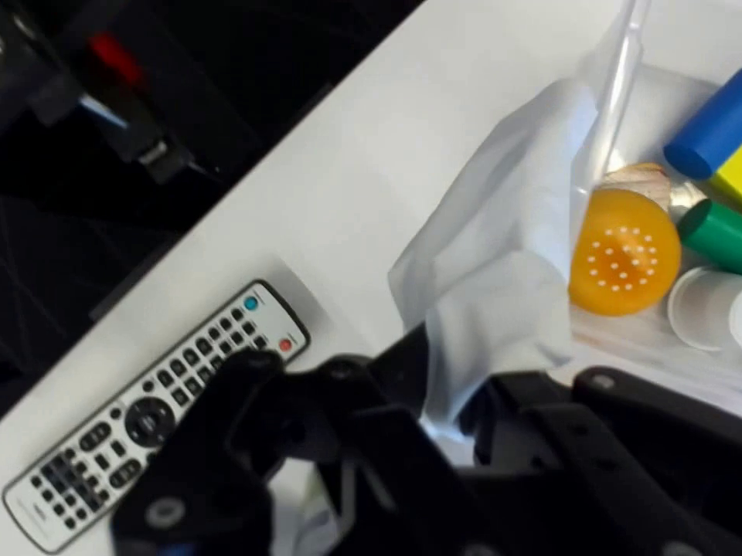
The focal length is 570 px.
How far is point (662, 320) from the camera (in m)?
0.35
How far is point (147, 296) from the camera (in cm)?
35.9
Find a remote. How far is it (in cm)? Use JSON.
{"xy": [133, 455], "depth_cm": 33.6}
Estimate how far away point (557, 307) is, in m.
0.14
